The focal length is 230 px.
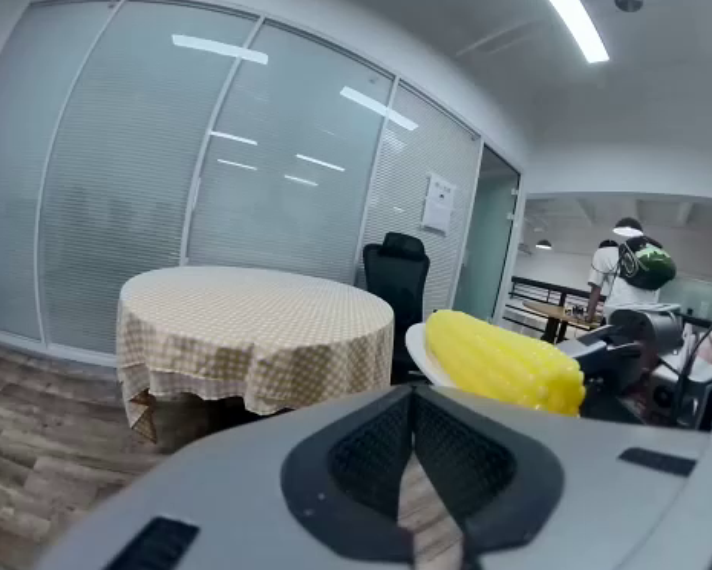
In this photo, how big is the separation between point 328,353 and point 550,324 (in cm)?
224.2

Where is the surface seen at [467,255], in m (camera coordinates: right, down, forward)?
(1.393, -0.375, 2.659)

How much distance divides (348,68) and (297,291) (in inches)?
62.35

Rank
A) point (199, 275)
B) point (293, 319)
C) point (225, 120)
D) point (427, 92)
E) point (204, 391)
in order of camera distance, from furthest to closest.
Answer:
point (427, 92) → point (225, 120) → point (199, 275) → point (293, 319) → point (204, 391)

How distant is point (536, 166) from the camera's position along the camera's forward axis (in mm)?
2180

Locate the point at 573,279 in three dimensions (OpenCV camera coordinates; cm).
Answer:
(342.0, -5.0, 269.1)

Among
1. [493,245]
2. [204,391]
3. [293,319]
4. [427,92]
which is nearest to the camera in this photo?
[204,391]

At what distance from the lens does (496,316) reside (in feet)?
8.475

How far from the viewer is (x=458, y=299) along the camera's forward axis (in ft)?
9.095

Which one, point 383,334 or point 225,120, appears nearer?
point 383,334

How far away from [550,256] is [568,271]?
430mm

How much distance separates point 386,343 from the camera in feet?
2.408

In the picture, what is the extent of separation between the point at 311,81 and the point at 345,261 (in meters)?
1.238

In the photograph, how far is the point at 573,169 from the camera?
1.772m

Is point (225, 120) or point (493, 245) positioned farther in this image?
point (493, 245)

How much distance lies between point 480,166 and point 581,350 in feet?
8.009

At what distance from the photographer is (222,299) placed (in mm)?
690

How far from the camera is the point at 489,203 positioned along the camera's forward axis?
247.1 centimetres

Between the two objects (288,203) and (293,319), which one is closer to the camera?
(293,319)

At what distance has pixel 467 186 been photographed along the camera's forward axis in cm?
192.6

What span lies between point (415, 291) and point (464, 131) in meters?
1.643

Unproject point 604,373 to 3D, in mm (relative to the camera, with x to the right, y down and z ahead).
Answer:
(190, 75, 113)

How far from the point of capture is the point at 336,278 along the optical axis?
162.2 cm
